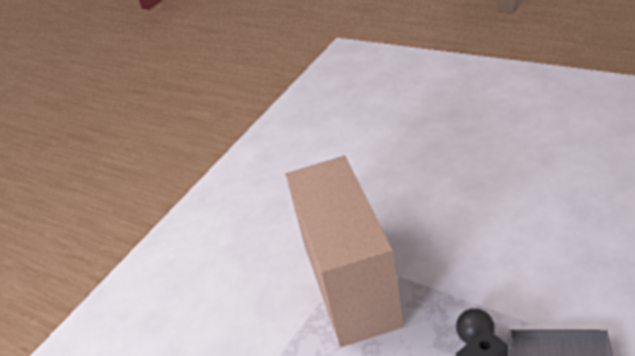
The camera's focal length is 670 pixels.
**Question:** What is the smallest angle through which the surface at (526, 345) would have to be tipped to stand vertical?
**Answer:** around 89 deg

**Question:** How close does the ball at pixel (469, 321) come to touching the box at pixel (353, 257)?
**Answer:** around 8.2cm

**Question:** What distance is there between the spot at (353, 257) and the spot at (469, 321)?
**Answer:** around 19.9cm

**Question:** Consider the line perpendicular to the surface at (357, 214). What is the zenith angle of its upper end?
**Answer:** around 0 deg

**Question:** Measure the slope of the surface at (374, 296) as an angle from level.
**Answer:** around 90 deg

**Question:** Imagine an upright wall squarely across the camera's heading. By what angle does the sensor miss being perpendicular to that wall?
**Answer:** around 51 deg

